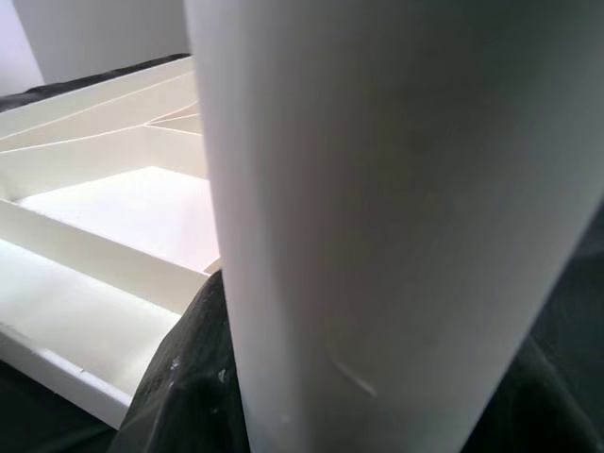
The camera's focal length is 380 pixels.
Query: How far is the point at (259, 423) from the point at (583, 33)? [centimeters]
Result: 6.8 centimetres
Query: Where along the depth axis is the point at (105, 144), counting from the camera? [centimeters]
Result: 28.0 centimetres
Query: The point at (439, 72) closer than 2.2 centimetres to the lens? True or false?
Result: false
Query: Camera distance of the point at (141, 138)? [centimeters]
Result: 28.4 centimetres
Query: Let me know whether the point at (259, 423) is farther from the camera than 10 centimetres. True or false?
Result: false
Query: What's the camera-distance offset of the point at (63, 311) beyond the point at (583, 33)? [centimeters]
Result: 13.2 centimetres
Query: Please estimate how far the point at (105, 144) lies from the point at (554, 45). [centimeters]
Result: 29.8 centimetres
